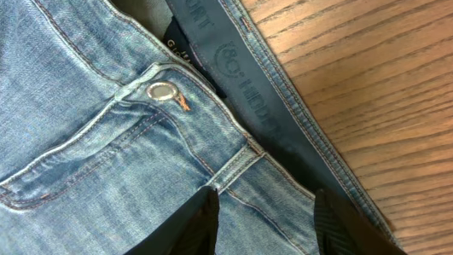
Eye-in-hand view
Distance from the fingertips to the jeans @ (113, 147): 133 mm.
